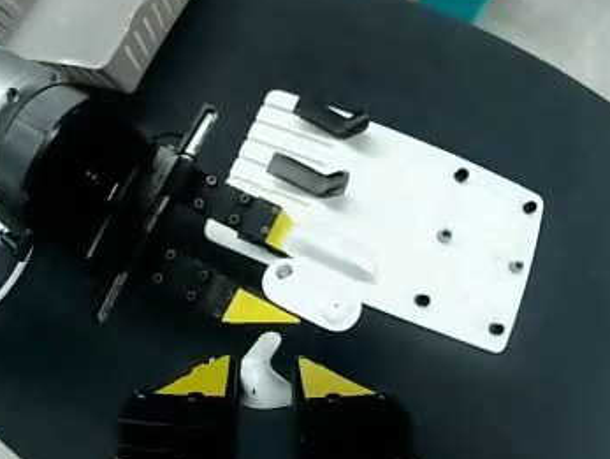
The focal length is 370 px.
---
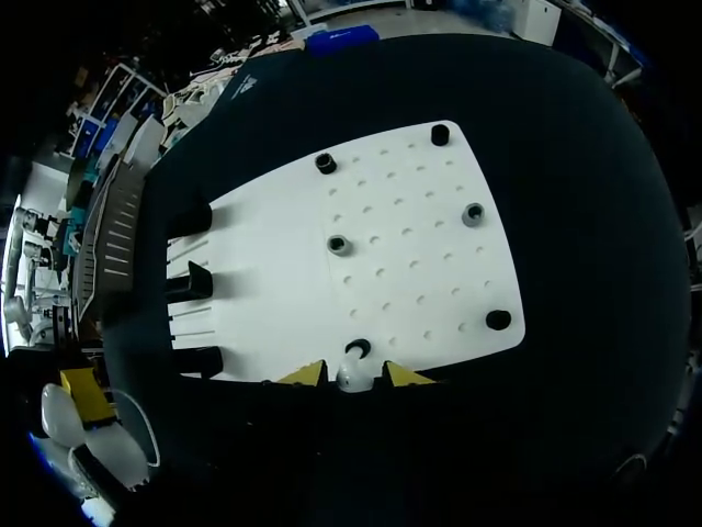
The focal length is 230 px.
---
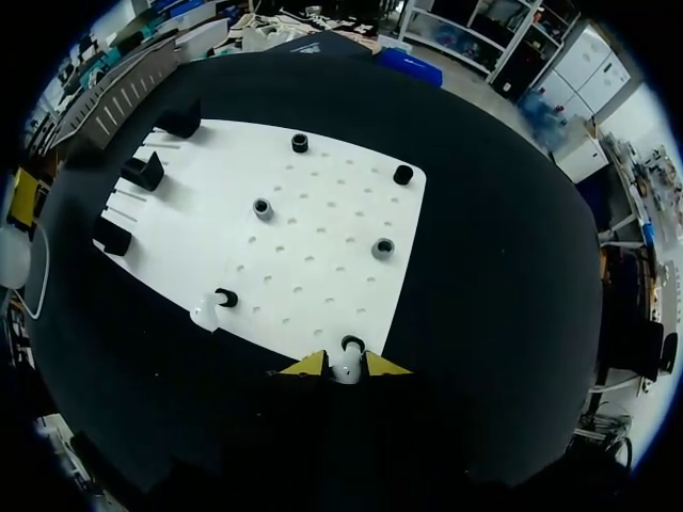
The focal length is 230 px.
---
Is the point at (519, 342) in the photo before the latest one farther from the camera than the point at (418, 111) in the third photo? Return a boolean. False
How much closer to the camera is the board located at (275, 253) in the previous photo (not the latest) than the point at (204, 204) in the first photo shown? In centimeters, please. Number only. 3.5
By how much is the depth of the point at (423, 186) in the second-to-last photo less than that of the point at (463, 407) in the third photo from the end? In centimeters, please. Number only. 16.6
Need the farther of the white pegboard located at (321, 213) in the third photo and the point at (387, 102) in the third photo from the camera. point at (387, 102) in the third photo
